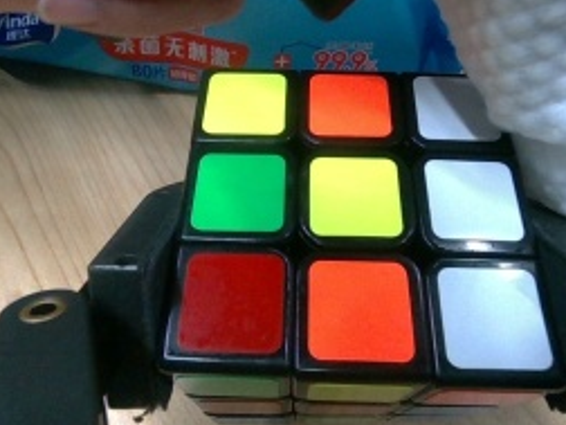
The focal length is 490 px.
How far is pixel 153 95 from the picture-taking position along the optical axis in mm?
203

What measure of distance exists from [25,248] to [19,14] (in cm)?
8.8

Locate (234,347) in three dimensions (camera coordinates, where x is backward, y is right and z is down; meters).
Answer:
(-0.061, -0.006, 0.017)

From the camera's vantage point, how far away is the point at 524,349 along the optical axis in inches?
2.40

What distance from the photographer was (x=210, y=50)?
0.600 ft

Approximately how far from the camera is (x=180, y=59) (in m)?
0.188

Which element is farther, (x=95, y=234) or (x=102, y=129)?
(x=102, y=129)

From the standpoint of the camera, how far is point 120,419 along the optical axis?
135 mm

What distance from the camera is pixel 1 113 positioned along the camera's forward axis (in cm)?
19.1

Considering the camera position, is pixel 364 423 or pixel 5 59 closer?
pixel 364 423

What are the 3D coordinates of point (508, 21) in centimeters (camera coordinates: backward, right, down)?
(-7.1, 3.4, -2.8)

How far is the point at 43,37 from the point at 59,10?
0.102m

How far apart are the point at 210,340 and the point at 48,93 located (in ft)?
0.574

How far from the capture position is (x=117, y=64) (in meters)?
0.193

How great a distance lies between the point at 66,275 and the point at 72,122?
0.219 ft

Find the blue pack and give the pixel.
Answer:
[151, 43]

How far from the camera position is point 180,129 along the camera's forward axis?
0.635ft
